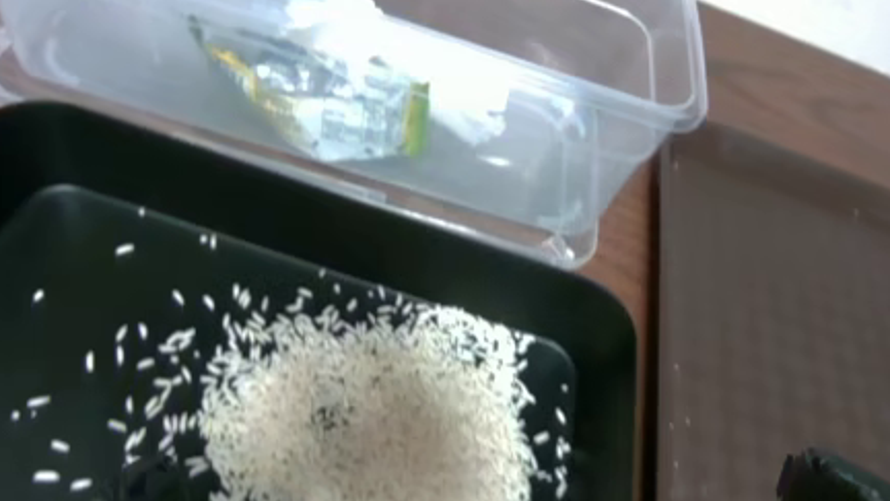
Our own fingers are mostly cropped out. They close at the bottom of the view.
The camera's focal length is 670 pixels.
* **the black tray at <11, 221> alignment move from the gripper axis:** 19.2 cm to the left / 3.6 cm down
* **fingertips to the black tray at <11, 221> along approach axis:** 17.7 cm
